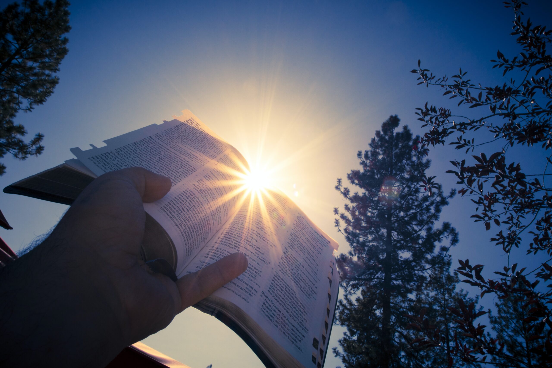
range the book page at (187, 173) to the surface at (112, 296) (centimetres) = 12.7
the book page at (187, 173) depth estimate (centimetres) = 23.8
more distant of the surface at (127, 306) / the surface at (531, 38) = surface at (531, 38)
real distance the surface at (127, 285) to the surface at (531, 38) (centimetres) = 40.0
